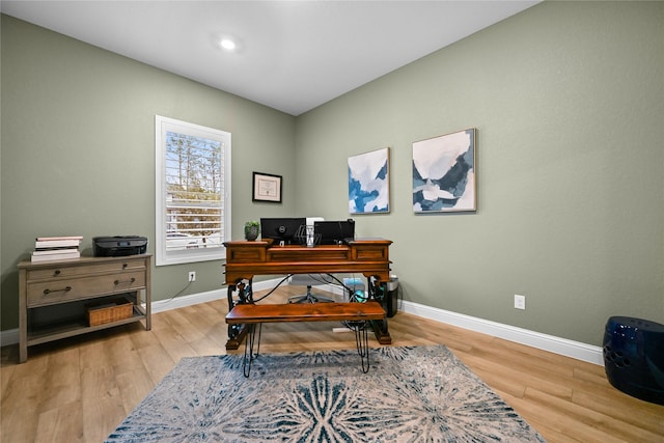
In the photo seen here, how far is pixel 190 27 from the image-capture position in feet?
8.06

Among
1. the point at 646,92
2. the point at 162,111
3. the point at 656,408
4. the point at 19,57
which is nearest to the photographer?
the point at 656,408

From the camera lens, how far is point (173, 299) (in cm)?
319

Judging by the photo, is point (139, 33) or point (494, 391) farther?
point (139, 33)

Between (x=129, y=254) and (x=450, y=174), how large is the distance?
11.2 feet

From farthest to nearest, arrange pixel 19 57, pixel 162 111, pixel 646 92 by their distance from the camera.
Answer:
pixel 162 111 > pixel 19 57 > pixel 646 92

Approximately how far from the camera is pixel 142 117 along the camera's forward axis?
297 cm

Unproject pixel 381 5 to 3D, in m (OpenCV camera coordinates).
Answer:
(0.43, -1.90, 2.22)

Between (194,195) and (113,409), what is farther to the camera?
(194,195)

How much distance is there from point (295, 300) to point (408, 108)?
287cm

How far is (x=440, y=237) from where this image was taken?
280 centimetres

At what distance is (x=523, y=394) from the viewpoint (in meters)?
1.62

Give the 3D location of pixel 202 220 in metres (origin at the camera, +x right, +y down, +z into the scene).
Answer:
(-1.79, -0.01, 3.48)

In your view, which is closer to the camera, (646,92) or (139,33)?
(646,92)

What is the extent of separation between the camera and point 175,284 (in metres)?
3.22

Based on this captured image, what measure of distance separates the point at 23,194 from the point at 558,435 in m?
4.37

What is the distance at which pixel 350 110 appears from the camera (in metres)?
3.70

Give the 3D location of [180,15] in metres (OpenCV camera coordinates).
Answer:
(-1.39, -1.89, 2.31)

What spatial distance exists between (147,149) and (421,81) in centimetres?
334

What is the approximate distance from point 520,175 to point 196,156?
3.73 m

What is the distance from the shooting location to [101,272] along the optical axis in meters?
2.34

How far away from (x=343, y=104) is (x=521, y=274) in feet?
10.2

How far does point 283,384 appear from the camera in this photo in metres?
1.73
